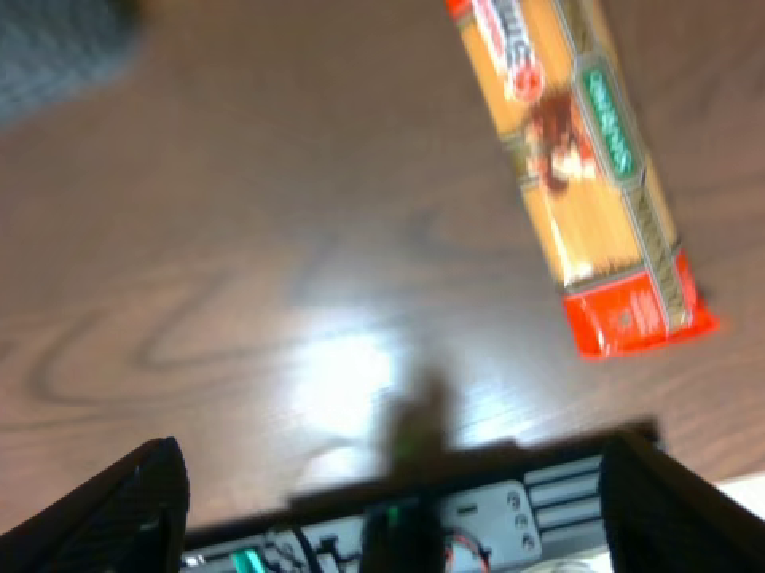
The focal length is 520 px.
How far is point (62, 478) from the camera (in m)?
0.440
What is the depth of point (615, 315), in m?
0.330
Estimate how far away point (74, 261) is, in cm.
38.9
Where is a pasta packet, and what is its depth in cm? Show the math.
Location: (582, 159)
Edges: (519, 188), (643, 140)
Span in the image = √((643 - 519)² + (188 - 140)²) = 133 px
Real span ≈ 7.6 cm
Depth = focal length × real span / span in the image = 520 × 7.6 / 133 = 29.7 cm
